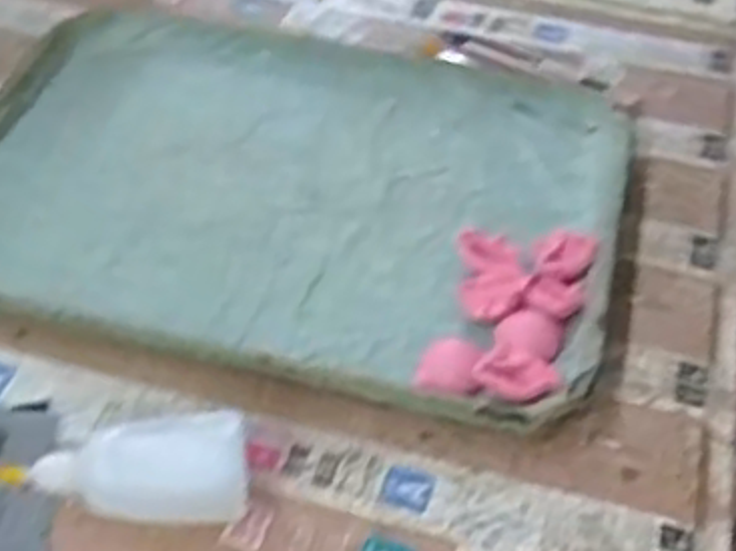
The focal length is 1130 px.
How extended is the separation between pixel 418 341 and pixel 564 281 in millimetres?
77

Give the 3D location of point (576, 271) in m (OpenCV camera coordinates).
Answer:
(0.098, -0.002, 0.541)

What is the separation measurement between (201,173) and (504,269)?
17.8 centimetres

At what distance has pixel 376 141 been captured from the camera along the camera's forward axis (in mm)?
628

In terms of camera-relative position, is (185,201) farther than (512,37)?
No

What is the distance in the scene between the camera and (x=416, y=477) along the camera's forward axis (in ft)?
1.53

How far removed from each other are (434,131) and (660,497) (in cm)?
25.9

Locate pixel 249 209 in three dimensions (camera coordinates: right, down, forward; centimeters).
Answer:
(-6.1, -3.4, 58.5)

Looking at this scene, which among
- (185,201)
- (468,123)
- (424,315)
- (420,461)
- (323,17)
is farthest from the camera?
(323,17)

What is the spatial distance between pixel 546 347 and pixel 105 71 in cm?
32.1

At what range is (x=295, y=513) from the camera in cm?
45.0

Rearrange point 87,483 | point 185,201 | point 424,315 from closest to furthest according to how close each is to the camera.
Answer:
point 87,483, point 424,315, point 185,201

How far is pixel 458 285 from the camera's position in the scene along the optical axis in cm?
54.3

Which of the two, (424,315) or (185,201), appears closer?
(424,315)

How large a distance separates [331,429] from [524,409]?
0.08 m

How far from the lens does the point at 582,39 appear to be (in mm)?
729

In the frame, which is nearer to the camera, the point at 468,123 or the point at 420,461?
the point at 420,461

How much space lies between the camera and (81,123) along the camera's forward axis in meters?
0.62

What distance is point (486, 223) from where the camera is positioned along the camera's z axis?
0.59 metres

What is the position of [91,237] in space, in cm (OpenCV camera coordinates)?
(-13.8, -1.9, 55.9)

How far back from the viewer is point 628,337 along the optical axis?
536 millimetres

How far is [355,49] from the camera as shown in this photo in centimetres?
68.9

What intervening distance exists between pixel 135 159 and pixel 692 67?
34.7 cm
